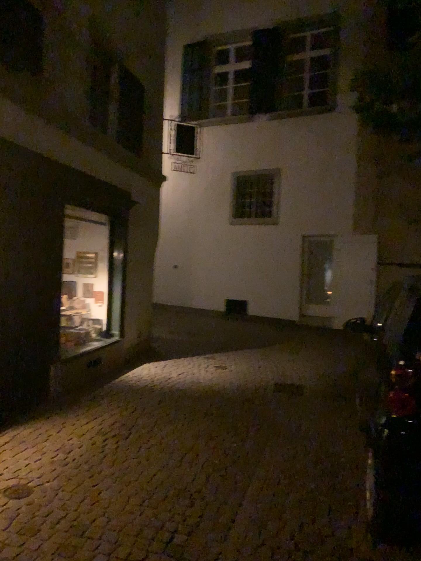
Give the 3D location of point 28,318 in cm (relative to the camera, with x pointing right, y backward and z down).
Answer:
(-167, -431, 40)

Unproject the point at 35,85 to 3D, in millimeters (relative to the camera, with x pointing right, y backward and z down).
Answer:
(-1538, -4121, -1665)

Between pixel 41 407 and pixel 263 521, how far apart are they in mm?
2498

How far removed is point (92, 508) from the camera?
2826mm

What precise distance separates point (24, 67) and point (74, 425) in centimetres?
314

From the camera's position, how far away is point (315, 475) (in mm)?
3461

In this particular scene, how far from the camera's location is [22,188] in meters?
4.04

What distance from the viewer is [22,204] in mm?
4078

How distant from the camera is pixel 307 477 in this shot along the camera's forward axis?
342cm

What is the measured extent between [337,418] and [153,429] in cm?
182

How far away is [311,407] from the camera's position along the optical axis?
4910 millimetres

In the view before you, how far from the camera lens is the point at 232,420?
4500 mm

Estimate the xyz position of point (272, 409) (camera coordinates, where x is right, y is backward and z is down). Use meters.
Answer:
(0.65, -4.85, 1.40)

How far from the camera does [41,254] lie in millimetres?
4551

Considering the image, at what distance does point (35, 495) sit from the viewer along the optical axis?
2922 millimetres

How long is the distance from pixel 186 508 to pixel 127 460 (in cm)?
76
